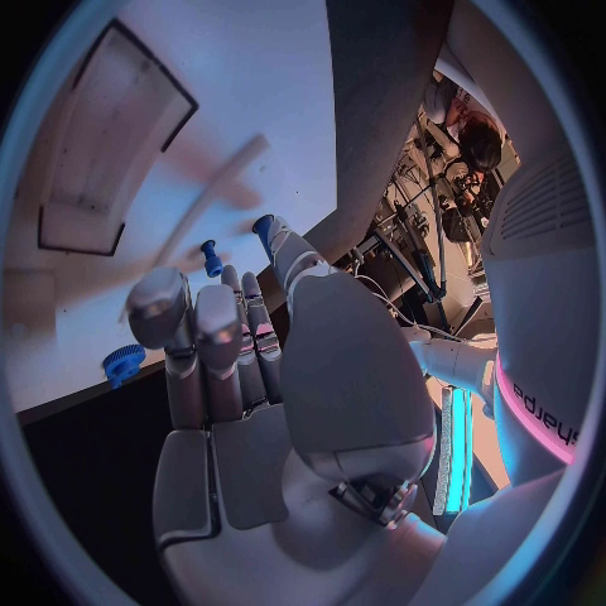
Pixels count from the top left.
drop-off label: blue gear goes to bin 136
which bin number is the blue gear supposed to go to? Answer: bin 136
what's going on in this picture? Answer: a grey robot hand is reaching over a pale table with a few small blue parts on it, with another robot body and a cluttered room off to the right.
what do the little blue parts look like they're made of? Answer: probably plastic
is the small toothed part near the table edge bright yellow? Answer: no, it's blue.
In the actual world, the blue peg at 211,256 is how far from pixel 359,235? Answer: 18.6 inches.
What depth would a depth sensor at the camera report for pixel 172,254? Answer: 4.1 inches.
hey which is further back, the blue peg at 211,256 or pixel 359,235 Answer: Pixel 359,235.
